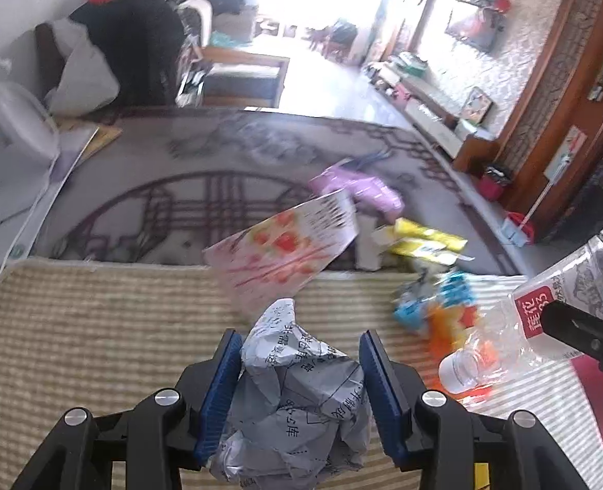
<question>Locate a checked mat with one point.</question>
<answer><95, 352></answer>
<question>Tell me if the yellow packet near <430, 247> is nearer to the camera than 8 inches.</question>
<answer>No</answer>
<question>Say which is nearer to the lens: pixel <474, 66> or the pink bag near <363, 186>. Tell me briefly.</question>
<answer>the pink bag near <363, 186></answer>
